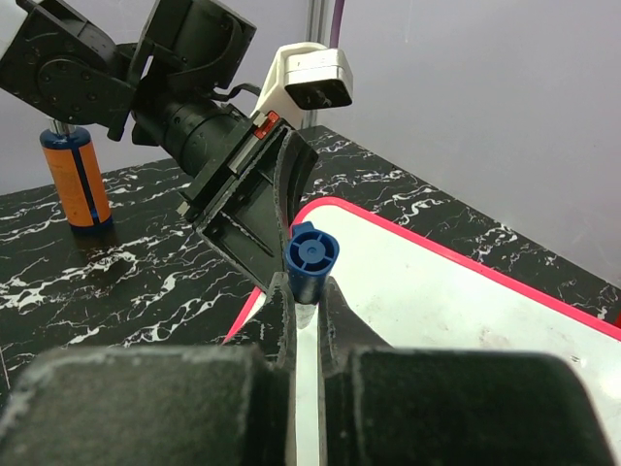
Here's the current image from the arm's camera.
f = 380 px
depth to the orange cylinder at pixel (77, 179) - 19.0 in
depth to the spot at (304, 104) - 11.1 in
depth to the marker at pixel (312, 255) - 3.4 in
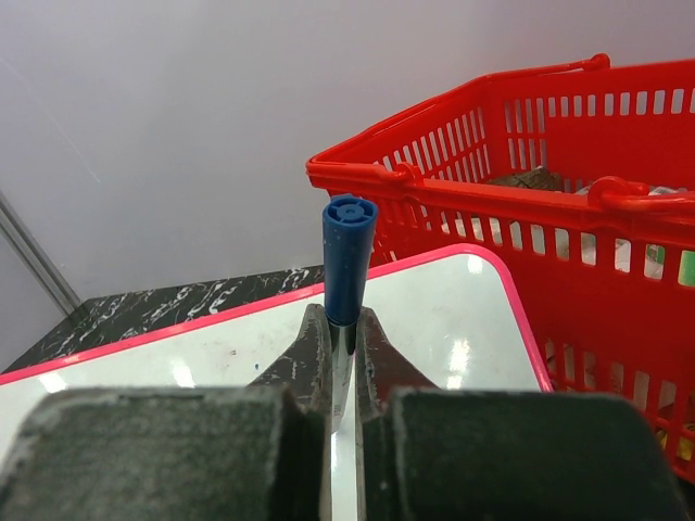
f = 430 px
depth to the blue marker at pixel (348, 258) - 3.9 in
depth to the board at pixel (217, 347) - 9.4 in
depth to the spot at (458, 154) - 21.5 in
